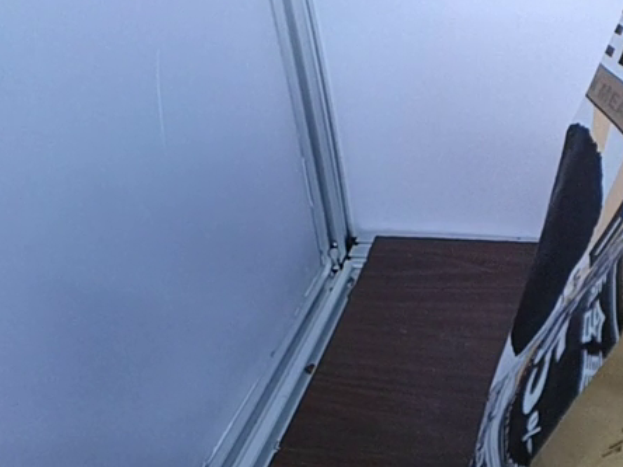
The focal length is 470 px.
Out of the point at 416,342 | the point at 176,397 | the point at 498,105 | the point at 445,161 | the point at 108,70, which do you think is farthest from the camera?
the point at 445,161

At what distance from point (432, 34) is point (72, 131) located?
0.326 m

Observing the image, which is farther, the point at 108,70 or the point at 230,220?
the point at 230,220

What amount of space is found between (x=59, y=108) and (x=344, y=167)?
334mm

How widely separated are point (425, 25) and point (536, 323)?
312 mm

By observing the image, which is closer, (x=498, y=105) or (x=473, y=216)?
(x=498, y=105)

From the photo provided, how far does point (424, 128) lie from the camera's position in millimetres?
447

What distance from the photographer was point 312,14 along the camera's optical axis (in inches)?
16.70

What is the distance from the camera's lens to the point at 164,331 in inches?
10.79

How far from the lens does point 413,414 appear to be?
10.85 inches

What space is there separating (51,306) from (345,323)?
0.762 feet

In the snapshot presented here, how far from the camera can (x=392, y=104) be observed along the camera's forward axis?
446 mm

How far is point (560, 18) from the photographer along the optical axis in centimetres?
35.3

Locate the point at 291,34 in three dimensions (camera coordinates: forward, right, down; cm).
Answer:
(42.0, -1.7, -18.8)

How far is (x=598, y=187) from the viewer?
0.169m

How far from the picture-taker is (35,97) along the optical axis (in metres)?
0.186

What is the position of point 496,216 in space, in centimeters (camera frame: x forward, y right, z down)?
(46.0, 18.9, -2.0)

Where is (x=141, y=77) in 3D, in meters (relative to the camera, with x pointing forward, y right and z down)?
(0.253, -0.097, -0.092)

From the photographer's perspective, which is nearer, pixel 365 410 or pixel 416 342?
pixel 365 410

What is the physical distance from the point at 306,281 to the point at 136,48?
0.936 ft

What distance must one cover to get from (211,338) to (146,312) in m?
0.072

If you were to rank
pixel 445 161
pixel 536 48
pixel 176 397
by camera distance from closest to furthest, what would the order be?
pixel 176 397 < pixel 536 48 < pixel 445 161

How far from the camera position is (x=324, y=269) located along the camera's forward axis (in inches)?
19.23
